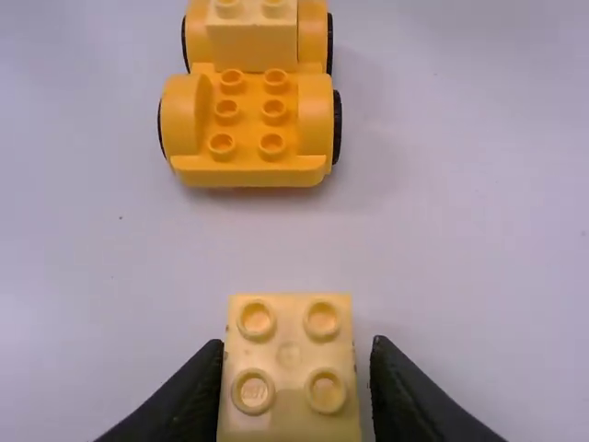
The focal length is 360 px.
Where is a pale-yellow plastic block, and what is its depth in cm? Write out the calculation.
Position in the image: (289, 390)
Endpoints: (223, 367), (354, 367)
Size in the image = 354 - 223 = 131 px
True size ≈ 3.1 cm
Depth = focal length · true size / size in the image = 360 · 3.1 / 131 = 8.5 cm
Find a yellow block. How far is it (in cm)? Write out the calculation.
Position in the image: (237, 129)
Endpoints: (161, 125), (333, 125)
Size in the image = 333 - 161 = 172 px
True size ≈ 5.4 cm
Depth = focal length · true size / size in the image = 360 · 5.4 / 172 = 11.3 cm
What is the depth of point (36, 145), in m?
0.15
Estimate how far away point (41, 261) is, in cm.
12.2
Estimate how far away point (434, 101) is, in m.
0.16
